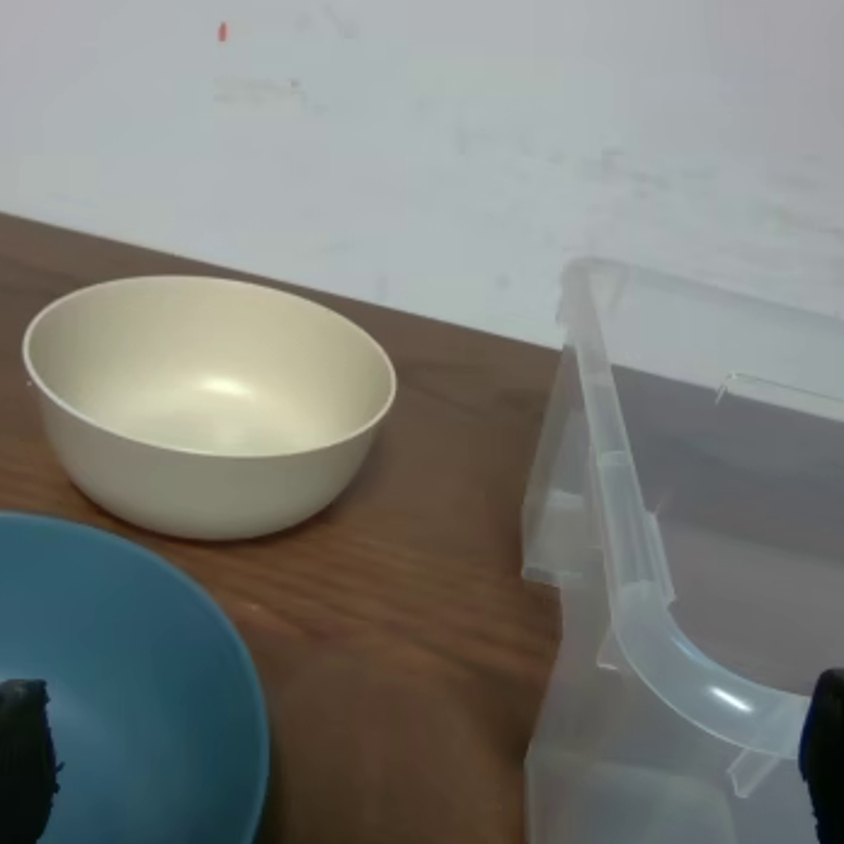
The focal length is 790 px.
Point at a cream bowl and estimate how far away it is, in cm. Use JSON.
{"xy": [217, 386], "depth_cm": 43.9}
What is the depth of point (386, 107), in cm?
53.7
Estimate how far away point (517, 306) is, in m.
0.60
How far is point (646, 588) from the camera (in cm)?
18.0
